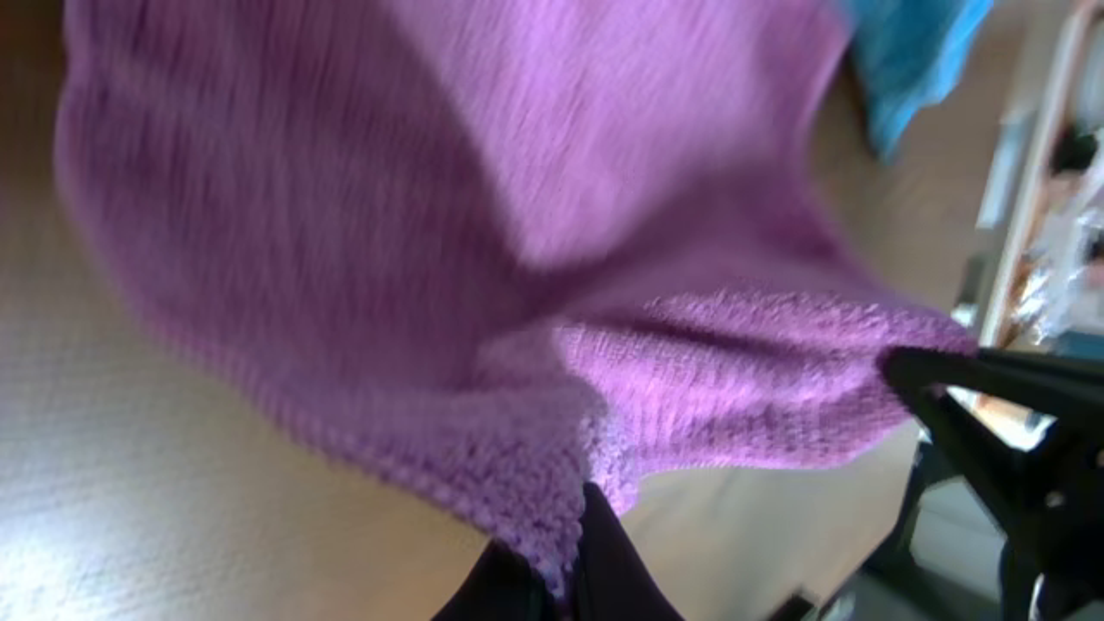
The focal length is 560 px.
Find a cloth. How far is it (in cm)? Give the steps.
Location: (445, 209)
Opposite edges: (125, 296), (899, 296)
Apparent size = 899 - 125 = 774 px
Actual size ≈ 24.5 cm
Depth = focal length · actual size / apparent size = 560 · 24.5 / 774 = 17.7 cm
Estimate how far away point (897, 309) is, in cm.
19.9
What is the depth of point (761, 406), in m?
0.21
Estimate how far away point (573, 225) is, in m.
0.22
